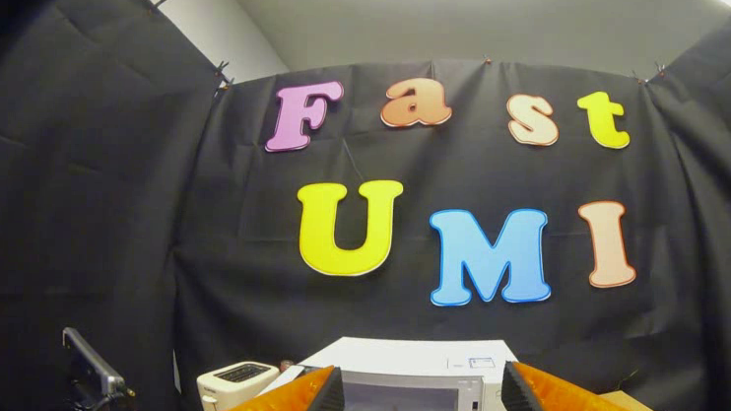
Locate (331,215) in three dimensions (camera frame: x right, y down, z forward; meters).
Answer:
(-0.104, 0.032, 0.952)

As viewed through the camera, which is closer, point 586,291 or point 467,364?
point 467,364

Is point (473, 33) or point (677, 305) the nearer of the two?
point (677, 305)

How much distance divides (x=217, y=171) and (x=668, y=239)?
5.341ft

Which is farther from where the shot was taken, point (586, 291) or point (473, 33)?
point (473, 33)

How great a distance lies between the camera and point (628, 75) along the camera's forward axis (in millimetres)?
981

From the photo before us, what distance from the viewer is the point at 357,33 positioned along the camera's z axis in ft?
7.260

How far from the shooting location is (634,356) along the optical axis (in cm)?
58.6

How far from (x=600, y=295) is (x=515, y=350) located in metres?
0.324

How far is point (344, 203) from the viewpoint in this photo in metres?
0.961

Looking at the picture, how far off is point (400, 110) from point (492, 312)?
796mm

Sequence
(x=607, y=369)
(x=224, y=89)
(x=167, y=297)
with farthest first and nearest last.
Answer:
(x=224, y=89) → (x=167, y=297) → (x=607, y=369)

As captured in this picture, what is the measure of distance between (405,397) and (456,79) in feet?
3.750

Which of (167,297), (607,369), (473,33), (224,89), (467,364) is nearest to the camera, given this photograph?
(467,364)

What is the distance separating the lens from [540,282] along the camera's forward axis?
0.766 meters

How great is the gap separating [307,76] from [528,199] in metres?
0.996

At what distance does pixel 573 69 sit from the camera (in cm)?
99.9

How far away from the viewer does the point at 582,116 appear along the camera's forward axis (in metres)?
0.913

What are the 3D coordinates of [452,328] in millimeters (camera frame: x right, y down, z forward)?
(232, 383, 776)

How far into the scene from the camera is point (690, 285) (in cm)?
57.7

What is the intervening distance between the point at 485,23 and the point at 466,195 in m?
1.860

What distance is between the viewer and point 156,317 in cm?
88.6

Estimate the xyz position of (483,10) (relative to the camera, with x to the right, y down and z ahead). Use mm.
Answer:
(734, -1613, 1733)
